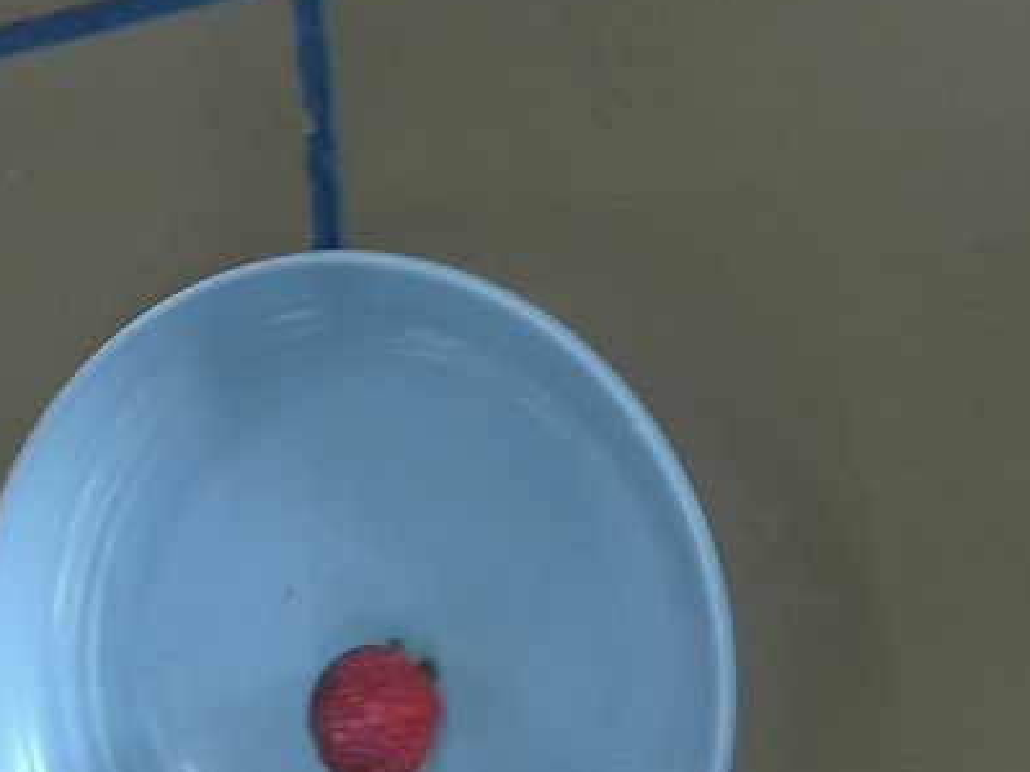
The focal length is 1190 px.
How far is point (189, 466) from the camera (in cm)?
31.6
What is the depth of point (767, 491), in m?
0.283
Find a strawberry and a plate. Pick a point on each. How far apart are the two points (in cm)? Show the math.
Strawberry: at (373, 716), depth ~ 28.3 cm
Plate: at (329, 453), depth ~ 30.8 cm
Gap across the image ~ 6.2 cm
Depth gap = 30.8 - 28.3 = 2.5 cm
Distance = sqrt(gap across the image**2 + depth gap**2) = sqrt(6.2**2 + 2.5**2) = 6.7 cm
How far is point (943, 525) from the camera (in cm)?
27.3
